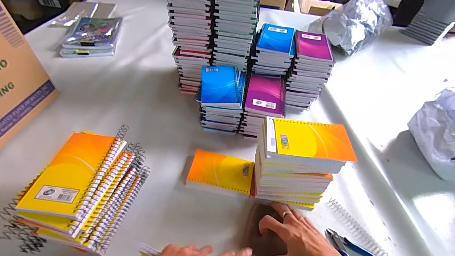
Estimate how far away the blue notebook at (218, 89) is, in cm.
49.7
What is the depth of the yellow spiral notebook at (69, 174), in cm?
32.3
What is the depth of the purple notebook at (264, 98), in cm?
50.7
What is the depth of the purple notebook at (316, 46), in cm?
55.5
